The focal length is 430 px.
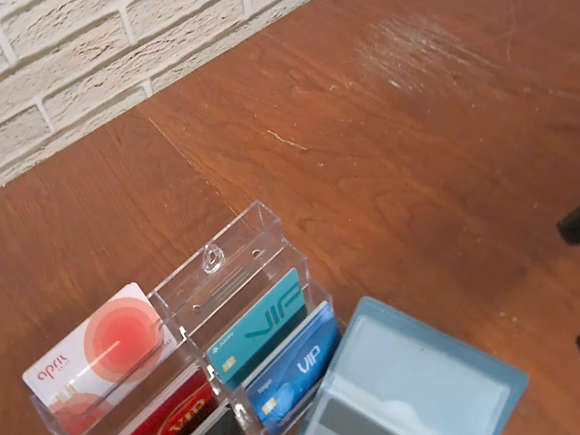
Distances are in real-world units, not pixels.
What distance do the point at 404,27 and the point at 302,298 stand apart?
41.4cm

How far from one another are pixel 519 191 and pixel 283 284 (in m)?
0.26

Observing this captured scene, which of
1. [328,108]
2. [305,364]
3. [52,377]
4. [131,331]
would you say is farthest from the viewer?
[328,108]

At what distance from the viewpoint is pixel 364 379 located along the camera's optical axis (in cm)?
32.6

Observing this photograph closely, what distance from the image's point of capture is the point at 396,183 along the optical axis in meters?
0.47

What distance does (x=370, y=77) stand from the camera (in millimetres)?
558

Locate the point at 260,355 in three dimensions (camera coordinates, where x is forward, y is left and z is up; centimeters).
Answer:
(33.0, 2.6, -9.9)

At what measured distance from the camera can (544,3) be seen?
0.63 meters

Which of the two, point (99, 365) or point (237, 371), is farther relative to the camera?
point (237, 371)

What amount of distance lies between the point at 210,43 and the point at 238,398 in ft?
1.49

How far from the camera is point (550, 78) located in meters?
0.55

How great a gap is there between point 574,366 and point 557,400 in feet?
0.10

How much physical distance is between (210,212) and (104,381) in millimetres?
215

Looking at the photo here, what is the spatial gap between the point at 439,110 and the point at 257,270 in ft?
1.00

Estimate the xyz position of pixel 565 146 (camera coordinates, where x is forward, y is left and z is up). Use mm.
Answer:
(492, -248, 62)

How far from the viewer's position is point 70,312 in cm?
37.4

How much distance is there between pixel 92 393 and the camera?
0.26m

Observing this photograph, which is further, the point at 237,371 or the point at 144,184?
the point at 144,184

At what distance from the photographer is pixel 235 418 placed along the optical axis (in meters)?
0.29

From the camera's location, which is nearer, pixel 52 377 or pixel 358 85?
pixel 52 377

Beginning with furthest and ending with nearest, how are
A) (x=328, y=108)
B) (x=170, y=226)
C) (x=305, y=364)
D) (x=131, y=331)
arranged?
(x=328, y=108) > (x=170, y=226) > (x=305, y=364) > (x=131, y=331)

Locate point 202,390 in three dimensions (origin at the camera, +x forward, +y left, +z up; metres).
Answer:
(0.289, 0.062, -0.112)

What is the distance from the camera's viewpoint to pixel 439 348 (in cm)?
32.0
